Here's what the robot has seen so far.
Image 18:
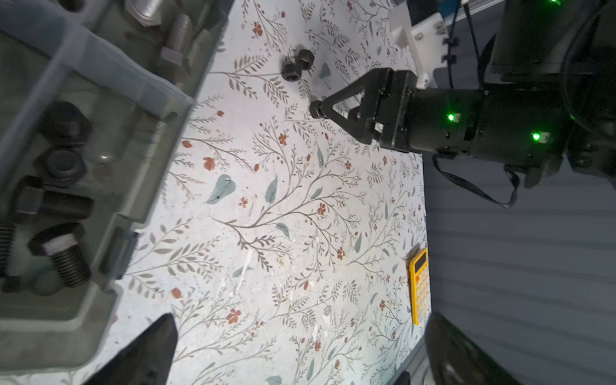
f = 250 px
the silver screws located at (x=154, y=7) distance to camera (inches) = 6.7
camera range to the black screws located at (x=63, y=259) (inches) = 5.6
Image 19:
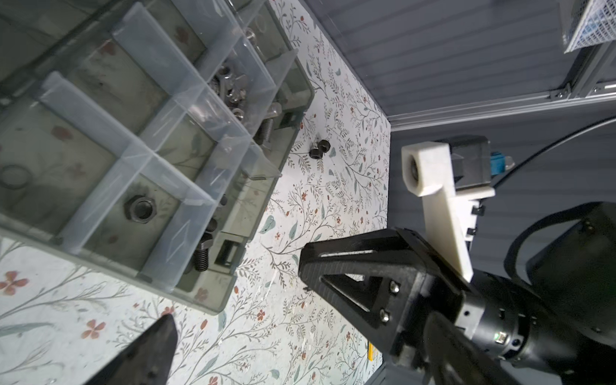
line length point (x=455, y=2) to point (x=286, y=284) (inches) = 21.2
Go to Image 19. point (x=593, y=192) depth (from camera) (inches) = 23.8
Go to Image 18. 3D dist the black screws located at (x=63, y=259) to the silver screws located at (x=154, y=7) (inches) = 6.5
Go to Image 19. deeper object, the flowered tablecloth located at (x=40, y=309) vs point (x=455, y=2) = point (x=455, y=2)
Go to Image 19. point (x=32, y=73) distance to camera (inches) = 5.2
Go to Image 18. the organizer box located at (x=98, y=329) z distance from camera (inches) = 5.3
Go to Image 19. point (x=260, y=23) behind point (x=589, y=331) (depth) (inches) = 5.4
